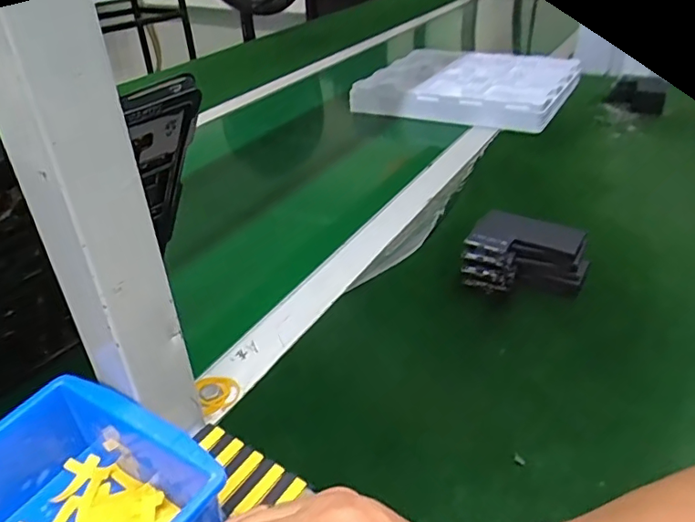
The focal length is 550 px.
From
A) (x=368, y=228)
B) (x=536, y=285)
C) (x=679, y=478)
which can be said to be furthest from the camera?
(x=368, y=228)

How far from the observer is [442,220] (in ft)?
1.87

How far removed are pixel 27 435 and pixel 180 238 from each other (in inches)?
33.86

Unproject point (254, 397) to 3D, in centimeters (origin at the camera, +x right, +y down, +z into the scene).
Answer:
(-6.7, 9.8, 39.5)

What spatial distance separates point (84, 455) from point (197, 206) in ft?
2.83

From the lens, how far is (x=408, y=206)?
24.34 inches

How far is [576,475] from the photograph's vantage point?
12.97 inches

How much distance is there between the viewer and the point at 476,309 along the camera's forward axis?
456 mm

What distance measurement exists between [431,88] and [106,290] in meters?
0.77

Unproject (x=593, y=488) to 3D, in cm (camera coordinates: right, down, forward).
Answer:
(14.4, 13.4, 32.2)

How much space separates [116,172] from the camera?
261mm

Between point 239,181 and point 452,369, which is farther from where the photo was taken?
point 239,181

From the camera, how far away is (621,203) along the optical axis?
62.2cm

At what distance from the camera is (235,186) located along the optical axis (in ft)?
3.73

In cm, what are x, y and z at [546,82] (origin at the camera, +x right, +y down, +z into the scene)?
(30.8, -27.5, 84.6)

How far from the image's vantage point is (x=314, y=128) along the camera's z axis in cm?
161.2

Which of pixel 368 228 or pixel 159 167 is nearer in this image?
pixel 159 167

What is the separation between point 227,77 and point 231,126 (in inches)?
11.46

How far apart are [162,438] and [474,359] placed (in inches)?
9.21

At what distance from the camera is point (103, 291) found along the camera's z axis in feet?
0.90

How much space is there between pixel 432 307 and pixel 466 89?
0.54 meters

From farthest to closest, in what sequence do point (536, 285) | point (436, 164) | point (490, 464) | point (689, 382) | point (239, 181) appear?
point (239, 181)
point (436, 164)
point (536, 285)
point (689, 382)
point (490, 464)

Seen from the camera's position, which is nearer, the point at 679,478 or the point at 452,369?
the point at 679,478
